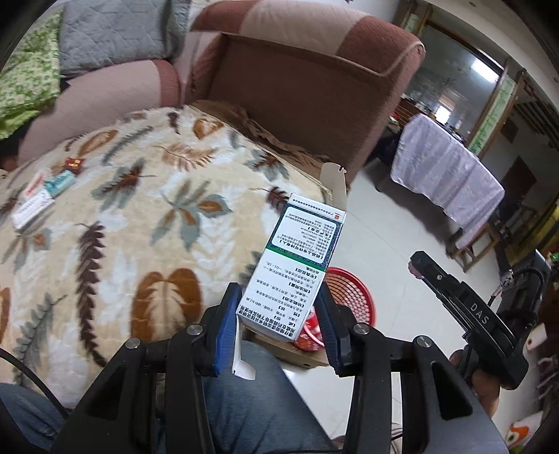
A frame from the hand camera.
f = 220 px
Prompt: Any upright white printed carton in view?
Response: Yes

